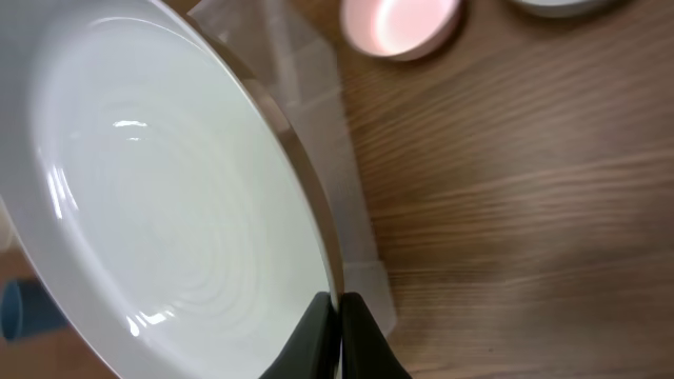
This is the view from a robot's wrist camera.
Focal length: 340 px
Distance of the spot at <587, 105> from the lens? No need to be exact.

28 centimetres

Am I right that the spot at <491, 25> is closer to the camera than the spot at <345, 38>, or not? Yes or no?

Yes

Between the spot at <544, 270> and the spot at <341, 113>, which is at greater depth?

The spot at <341, 113>

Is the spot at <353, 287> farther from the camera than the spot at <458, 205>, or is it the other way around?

The spot at <353, 287>

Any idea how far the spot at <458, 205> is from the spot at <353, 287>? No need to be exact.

15 centimetres

